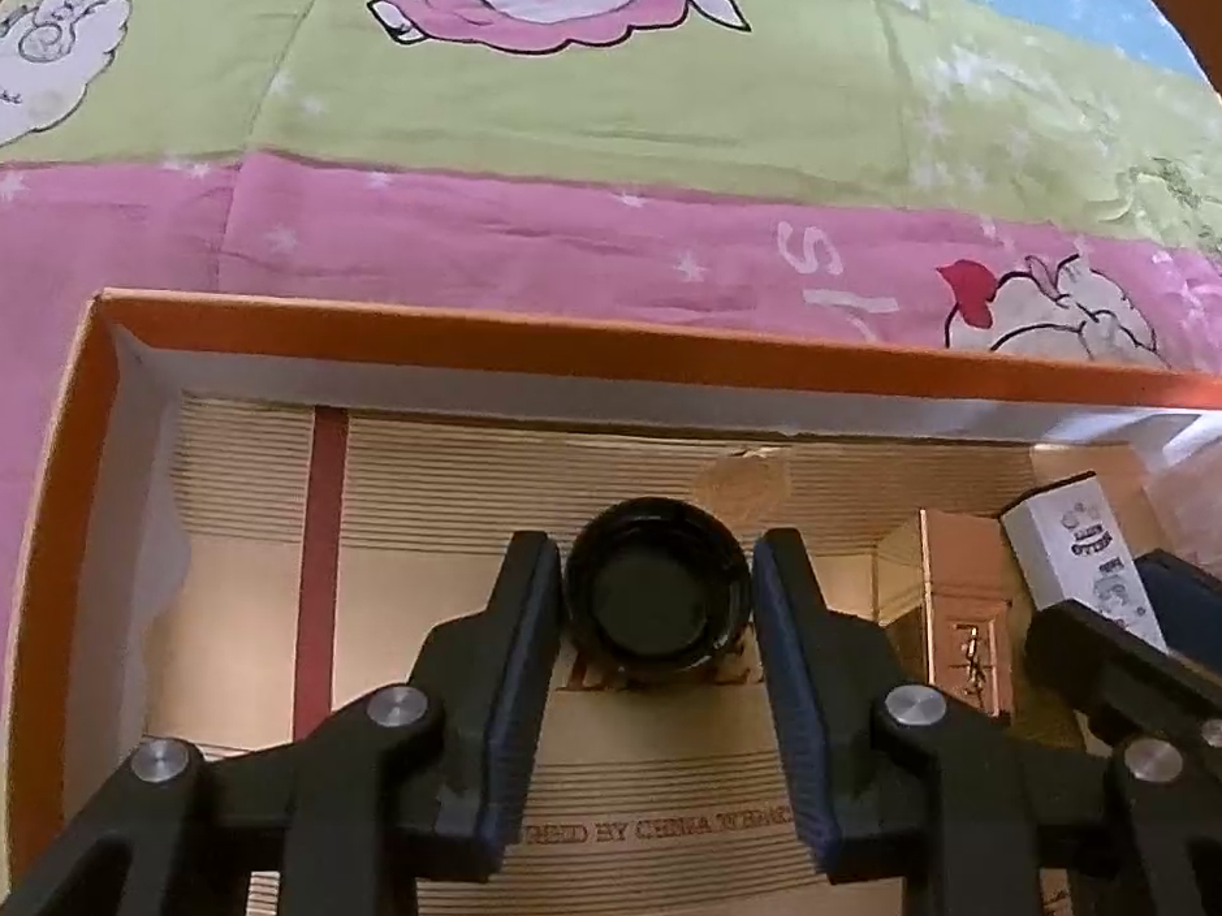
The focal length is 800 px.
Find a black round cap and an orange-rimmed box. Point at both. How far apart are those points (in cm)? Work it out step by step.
Black round cap: at (659, 591), depth ≈ 12.4 cm
Orange-rimmed box: at (698, 350), depth ≈ 12.7 cm
Gap in the image plane ≈ 3.9 cm
Depth gap = 12.7 - 12.4 = 0.3 cm
Distance = √(gap in the image plane² + depth gap²) = √(3.9² + 0.3²) = 3.9 cm
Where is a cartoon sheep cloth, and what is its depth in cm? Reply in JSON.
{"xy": [568, 64], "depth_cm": 20.1}
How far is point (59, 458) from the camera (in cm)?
8.8
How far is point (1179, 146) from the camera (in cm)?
28.7
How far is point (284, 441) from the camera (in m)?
0.127
